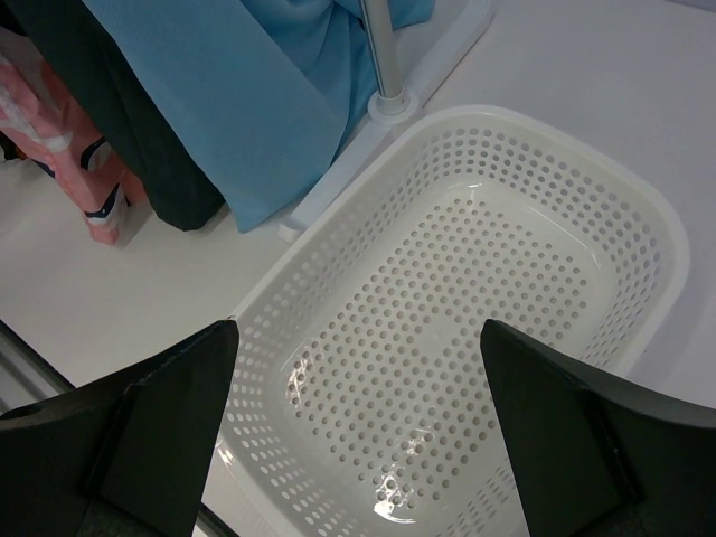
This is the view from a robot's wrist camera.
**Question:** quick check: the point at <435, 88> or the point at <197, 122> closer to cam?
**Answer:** The point at <197, 122>

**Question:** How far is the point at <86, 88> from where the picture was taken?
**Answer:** 357 mm

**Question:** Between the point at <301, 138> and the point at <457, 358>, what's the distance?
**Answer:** 246 mm

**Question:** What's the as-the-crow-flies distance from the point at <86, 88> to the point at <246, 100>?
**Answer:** 137 mm

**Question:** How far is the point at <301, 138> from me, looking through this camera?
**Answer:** 411 mm

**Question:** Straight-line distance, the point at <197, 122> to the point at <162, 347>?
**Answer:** 224 mm

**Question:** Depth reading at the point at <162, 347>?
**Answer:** 431 mm

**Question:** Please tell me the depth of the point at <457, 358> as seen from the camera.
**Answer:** 380 mm

